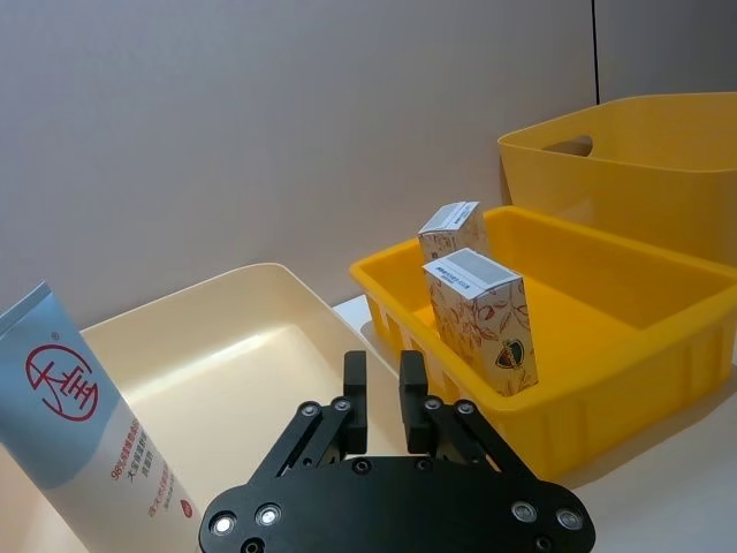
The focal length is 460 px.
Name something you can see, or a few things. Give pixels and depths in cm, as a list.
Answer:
- red round logo (65, 383): 19.9 cm
- pale cream plastic bin (266, 302): 47.2 cm

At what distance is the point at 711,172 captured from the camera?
0.31 m

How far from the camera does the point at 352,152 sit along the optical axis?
0.47 meters

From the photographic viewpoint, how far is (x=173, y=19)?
1.238 ft

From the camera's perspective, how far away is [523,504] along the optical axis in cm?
10.8

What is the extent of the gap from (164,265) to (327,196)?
17.6cm

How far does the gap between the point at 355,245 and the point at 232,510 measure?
0.41 meters

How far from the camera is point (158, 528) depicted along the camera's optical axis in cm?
21.5

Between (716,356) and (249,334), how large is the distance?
390 mm

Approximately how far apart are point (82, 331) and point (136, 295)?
57mm

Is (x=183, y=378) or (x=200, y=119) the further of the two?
(x=183, y=378)

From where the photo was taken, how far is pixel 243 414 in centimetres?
37.8

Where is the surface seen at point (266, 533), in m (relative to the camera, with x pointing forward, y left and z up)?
(0.102, 0.023, -0.058)

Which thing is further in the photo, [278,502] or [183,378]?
[183,378]

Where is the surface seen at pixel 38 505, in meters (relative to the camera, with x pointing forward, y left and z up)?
(0.328, 0.240, -0.165)

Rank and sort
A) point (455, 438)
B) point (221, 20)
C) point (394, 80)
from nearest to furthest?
point (455, 438)
point (221, 20)
point (394, 80)

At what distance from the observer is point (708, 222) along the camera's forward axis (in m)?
0.33

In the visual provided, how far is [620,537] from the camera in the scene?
217mm
